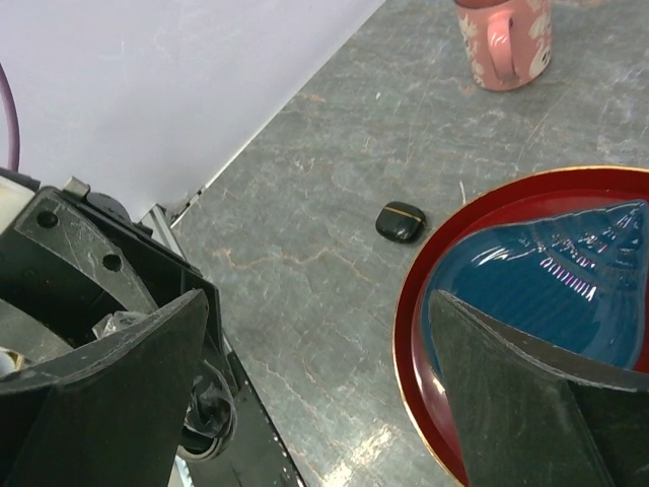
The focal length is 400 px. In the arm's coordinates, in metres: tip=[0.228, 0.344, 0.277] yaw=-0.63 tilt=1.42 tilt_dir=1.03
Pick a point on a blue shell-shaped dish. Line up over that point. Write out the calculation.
Blue shell-shaped dish: pixel (553, 305)
Where the gripper would land: (461, 399)
Gap right in the picture ≈ 0.090 m
Gap up in the picture ≈ 0.060 m
Picture right, in the arm's axes = (cos(yaw), sin(yaw)) = (cos(-0.63), sin(-0.63)) = (0.808, -0.589)
Picture up, in the arm's axes = (-sin(yaw), cos(yaw)) = (0.589, 0.808)
Move = gap right × picture right + gap up × picture up = 0.090 × (0.808, -0.589) + 0.060 × (0.589, 0.808) = (0.108, -0.005) m
Target = tip + move = (0.228, 0.344) + (0.108, -0.005) = (0.336, 0.339) m
Length of the move = √(0.108² + (-0.005)²) = 0.108 m
Lined up to begin with (within 0.02 m)? 0.108 ≥ 0.02, so no
